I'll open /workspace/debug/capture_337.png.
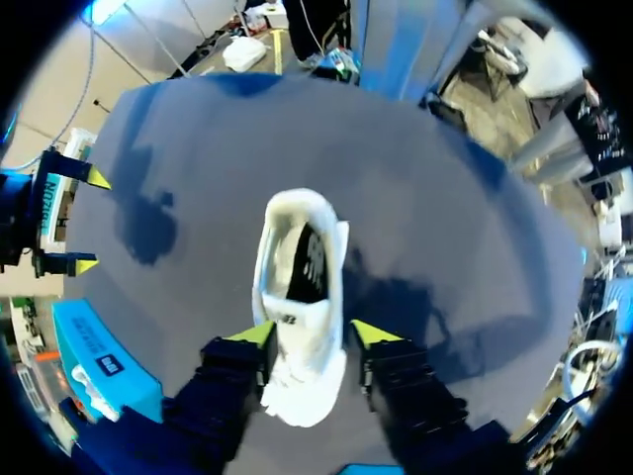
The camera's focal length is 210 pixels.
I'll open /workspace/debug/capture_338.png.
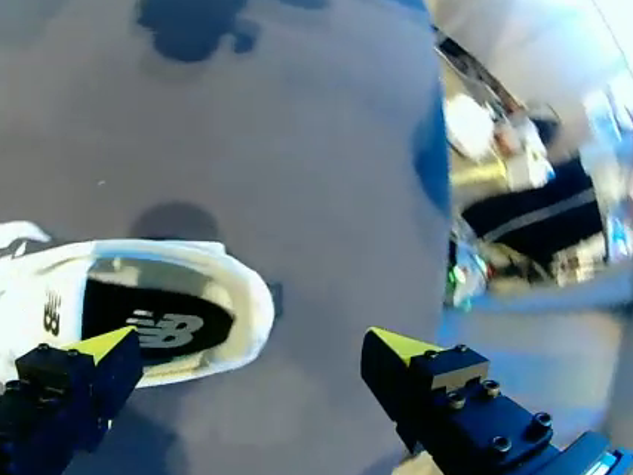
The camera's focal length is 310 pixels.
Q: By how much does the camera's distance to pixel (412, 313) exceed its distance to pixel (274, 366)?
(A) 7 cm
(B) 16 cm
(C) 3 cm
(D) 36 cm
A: (A)
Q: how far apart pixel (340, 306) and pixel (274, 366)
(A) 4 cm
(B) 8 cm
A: (B)
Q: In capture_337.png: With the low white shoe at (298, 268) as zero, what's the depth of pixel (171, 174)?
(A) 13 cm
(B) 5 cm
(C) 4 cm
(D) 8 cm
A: (D)
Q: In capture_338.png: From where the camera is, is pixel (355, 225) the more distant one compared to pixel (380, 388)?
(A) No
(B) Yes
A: (B)
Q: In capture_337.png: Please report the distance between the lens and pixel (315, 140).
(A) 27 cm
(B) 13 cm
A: (A)
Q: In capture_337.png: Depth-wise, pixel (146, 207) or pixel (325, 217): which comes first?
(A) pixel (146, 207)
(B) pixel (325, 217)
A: (B)
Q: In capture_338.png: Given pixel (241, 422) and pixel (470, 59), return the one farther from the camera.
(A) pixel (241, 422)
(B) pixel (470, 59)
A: (B)
